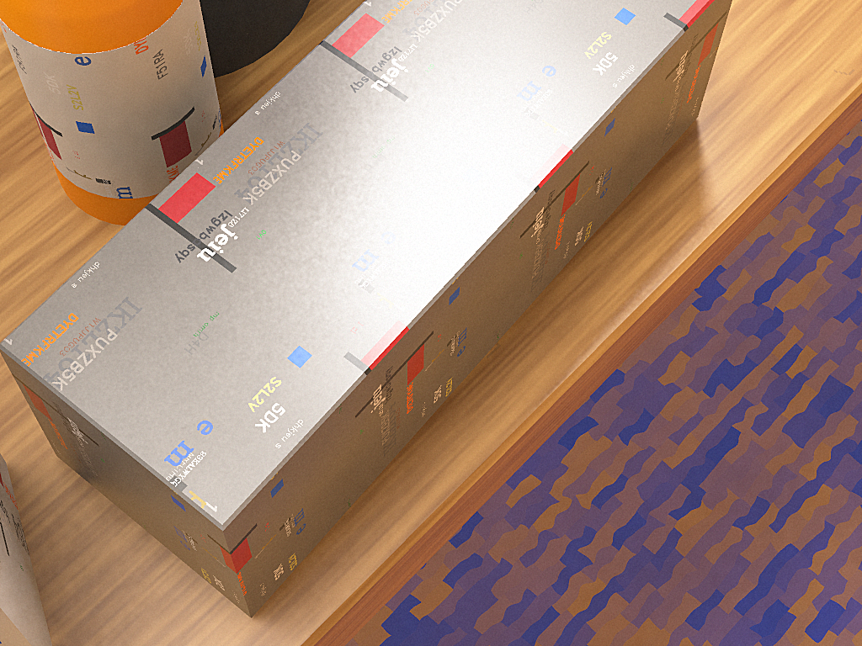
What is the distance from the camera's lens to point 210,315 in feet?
1.127

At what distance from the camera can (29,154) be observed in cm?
44.3

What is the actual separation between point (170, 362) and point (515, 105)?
0.351 feet

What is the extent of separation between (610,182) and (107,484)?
0.516 feet

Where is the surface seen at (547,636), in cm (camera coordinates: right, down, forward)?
(8.2, 22.2, 105.8)

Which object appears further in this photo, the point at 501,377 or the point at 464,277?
the point at 501,377

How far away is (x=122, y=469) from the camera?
0.347m

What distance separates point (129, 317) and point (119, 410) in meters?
0.023

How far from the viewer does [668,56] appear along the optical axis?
0.385 m

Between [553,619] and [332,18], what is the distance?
68.1 centimetres

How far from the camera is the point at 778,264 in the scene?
3.939 ft

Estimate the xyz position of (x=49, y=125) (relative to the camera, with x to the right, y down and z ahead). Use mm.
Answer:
(-101, -52, 397)

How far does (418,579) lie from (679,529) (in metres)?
0.195

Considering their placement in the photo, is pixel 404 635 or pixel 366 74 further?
pixel 404 635

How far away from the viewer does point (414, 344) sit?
353 mm

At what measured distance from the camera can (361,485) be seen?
1.277ft

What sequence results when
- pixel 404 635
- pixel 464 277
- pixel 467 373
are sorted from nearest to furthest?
pixel 464 277, pixel 467 373, pixel 404 635

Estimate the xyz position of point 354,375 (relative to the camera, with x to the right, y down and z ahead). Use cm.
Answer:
(-1.7, 1.2, 33.7)

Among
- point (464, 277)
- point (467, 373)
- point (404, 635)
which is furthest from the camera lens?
point (404, 635)

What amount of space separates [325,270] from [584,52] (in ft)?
0.296

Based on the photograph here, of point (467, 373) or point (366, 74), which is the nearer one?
point (366, 74)

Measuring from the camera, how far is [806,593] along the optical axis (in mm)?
1075

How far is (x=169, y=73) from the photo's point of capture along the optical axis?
381 millimetres
